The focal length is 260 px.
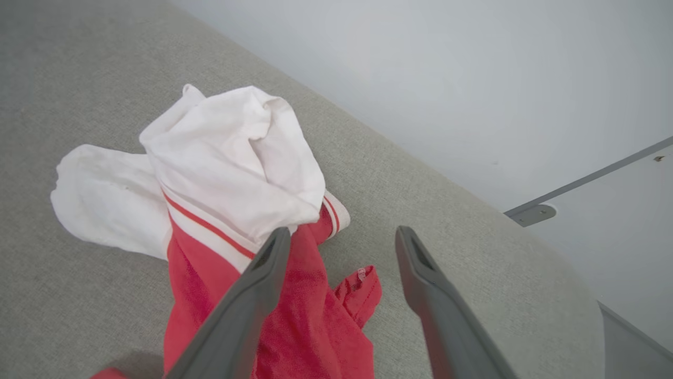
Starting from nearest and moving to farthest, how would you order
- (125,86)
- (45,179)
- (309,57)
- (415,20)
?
(45,179), (125,86), (415,20), (309,57)

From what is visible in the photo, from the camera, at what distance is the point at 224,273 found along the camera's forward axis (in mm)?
132

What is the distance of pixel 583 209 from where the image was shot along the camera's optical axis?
1.455 feet

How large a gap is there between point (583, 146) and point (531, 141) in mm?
60

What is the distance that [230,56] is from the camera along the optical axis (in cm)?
30.1

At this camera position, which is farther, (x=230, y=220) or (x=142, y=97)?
(x=142, y=97)

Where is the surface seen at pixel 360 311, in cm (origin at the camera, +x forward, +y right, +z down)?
(21.9, 2.2, 10.4)

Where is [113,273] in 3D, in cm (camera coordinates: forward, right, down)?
(18.5, -16.1, 6.2)

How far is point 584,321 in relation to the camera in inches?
12.71

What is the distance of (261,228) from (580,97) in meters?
0.38

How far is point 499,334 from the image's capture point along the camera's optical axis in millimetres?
264

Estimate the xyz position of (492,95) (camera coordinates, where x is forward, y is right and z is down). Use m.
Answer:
(0.335, 0.207, -0.123)

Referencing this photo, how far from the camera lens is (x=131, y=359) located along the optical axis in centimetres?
16.9

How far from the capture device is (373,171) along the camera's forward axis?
0.959ft

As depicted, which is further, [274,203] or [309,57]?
[309,57]

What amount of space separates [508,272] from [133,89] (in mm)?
447

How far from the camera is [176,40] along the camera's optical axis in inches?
11.32

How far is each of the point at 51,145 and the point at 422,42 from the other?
395 millimetres

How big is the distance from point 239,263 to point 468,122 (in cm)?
37.5

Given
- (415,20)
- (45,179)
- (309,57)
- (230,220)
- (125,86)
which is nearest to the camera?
(230,220)

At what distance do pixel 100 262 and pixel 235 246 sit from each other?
0.13 metres

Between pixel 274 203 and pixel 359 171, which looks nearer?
pixel 274 203

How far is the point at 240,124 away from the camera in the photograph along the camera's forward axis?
0.17 m
